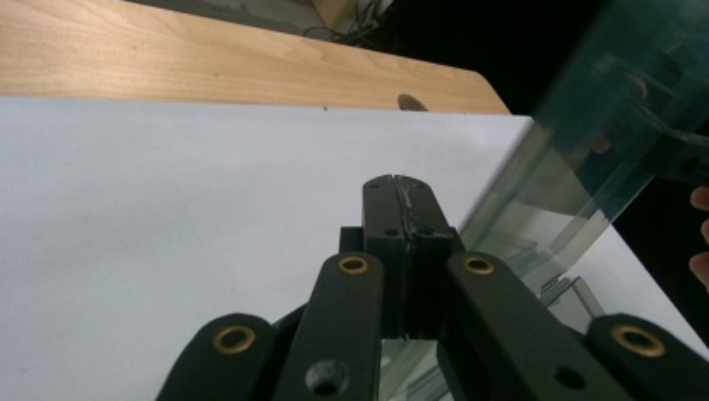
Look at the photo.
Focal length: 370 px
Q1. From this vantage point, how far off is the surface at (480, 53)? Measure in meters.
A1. About 1.193 meters.

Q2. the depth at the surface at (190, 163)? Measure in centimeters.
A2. About 17.6 centimeters.

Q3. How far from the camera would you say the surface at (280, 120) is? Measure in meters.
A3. About 0.227 meters.

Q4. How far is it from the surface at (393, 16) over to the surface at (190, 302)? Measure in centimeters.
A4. About 156.4 centimeters.

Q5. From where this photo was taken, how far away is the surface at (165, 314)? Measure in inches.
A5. About 5.4 inches.

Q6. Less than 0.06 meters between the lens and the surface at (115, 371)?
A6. No.

